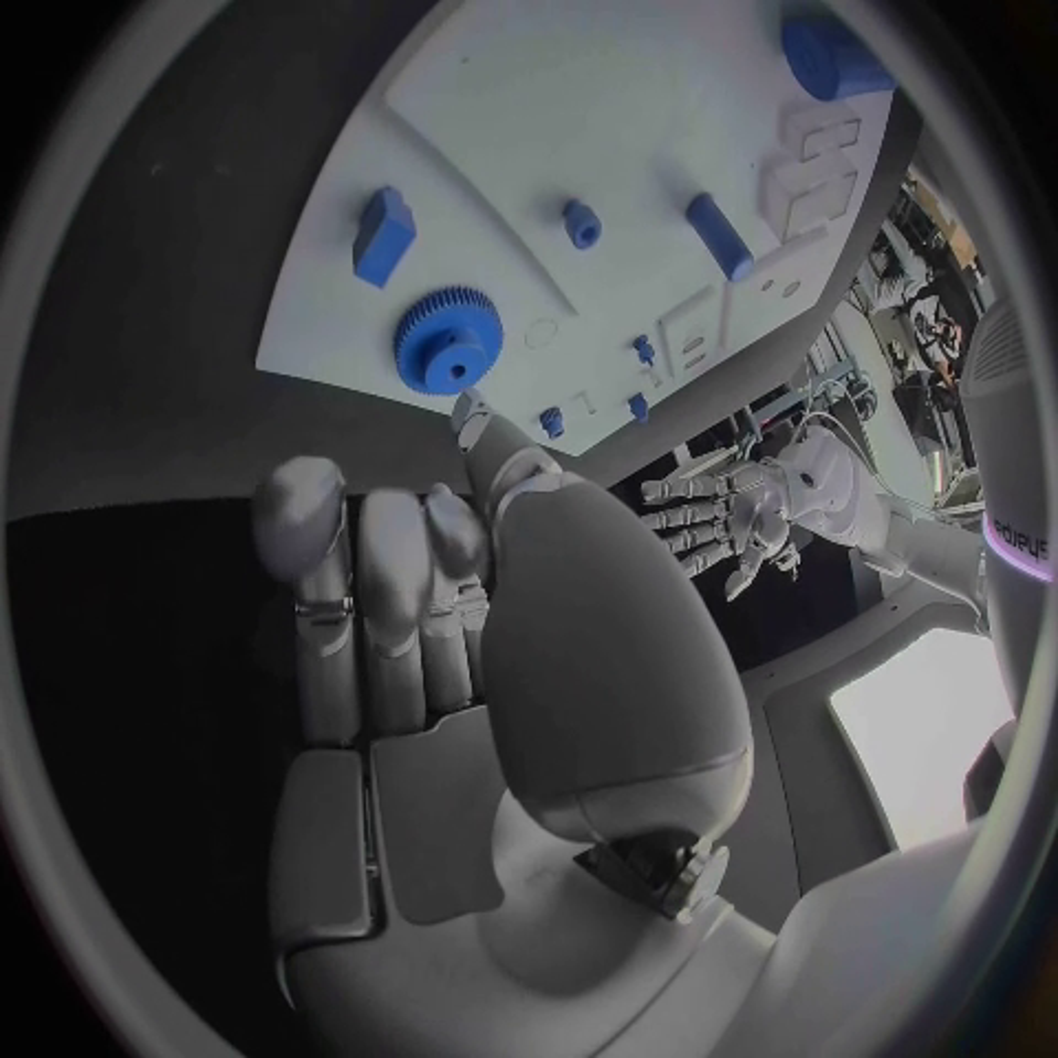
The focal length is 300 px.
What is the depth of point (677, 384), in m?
0.329
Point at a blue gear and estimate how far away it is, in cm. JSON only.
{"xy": [450, 340], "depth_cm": 13.0}
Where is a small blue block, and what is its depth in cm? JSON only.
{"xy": [386, 225], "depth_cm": 6.6}
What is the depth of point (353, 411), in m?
0.170
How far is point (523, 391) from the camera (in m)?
0.226
